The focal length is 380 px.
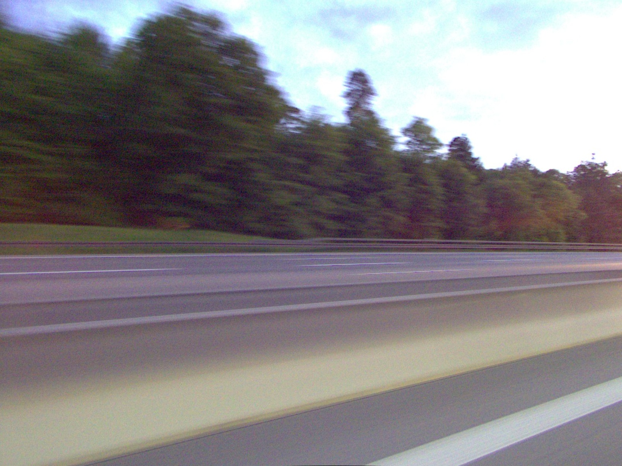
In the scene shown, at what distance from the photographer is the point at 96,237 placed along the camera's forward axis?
86.6ft

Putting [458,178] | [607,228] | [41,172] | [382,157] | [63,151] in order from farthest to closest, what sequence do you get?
[607,228] → [458,178] → [382,157] → [41,172] → [63,151]

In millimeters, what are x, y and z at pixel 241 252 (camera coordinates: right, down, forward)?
(-4659, 1252, 26170)

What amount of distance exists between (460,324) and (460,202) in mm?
56053

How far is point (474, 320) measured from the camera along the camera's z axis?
14.6 feet

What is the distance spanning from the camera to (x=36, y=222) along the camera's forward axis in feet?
102

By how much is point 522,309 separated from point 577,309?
1344 mm

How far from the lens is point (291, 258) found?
21471mm

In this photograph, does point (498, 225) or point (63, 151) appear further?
point (498, 225)

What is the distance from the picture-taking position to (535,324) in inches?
192

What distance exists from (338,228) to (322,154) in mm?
7822

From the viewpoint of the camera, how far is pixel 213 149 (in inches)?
1297

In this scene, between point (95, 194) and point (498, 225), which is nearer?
point (95, 194)

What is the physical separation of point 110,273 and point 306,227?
2358 cm

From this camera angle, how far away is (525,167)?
74.2 m

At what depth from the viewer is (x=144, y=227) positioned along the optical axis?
111 ft

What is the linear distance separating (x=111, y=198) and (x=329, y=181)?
2005 centimetres

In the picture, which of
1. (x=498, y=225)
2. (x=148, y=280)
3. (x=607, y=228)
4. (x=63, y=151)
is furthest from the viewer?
(x=607, y=228)

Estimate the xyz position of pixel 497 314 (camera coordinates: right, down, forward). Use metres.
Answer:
(2.31, 0.98, 4.60)

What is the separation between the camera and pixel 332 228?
133 feet

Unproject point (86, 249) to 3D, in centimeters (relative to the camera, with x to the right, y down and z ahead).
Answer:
(-1381, 100, 2473)

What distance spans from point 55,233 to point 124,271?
15752mm
